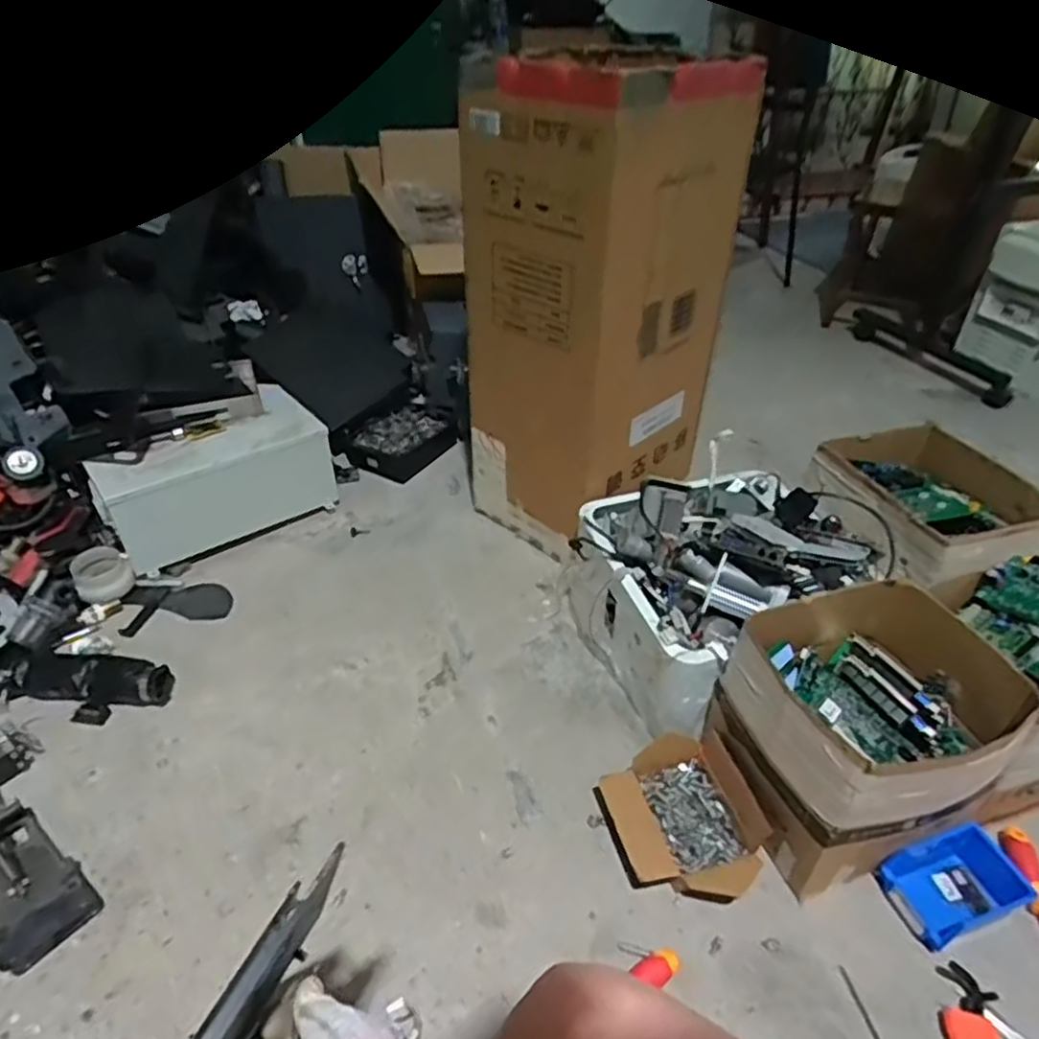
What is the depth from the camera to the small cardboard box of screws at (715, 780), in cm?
92.9
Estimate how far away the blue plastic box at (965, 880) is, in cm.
88.1
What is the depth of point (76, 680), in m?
1.099
